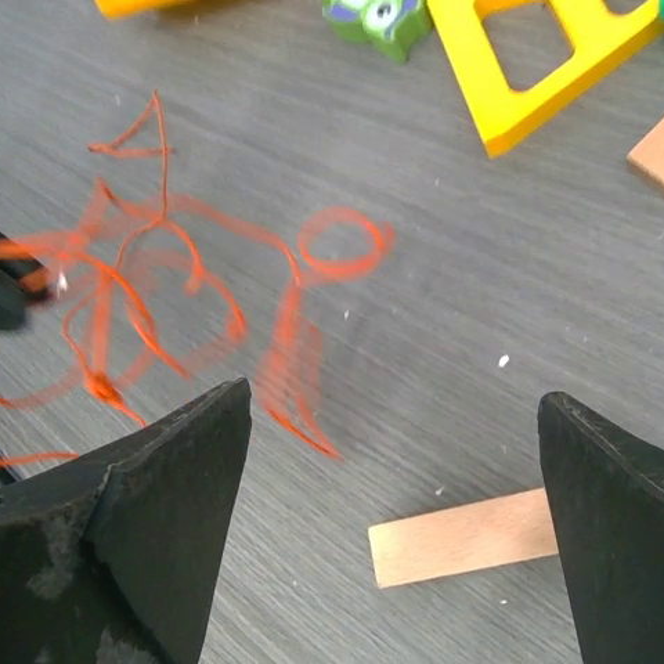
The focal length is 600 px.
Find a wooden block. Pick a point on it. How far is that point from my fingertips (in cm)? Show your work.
Where the fingertips would meet: pixel (390, 402), depth ≈ 14.9 cm
Wooden block: pixel (491, 533), depth ≈ 22.9 cm
Forward = object depth - fingertip depth = 22.9 - 14.9 = 8.0 cm
Right of the fingertips ≈ 3.7 cm
Down from the fingertips ≈ 6.0 cm
Distance = sqrt(forward^2 + right^2 + down^2) = sqrt(8.0^2 + 3.7^2 + 6.0^2) = 10.7 cm
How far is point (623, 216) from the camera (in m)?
0.258
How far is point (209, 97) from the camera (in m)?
0.364
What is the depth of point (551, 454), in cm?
13.7
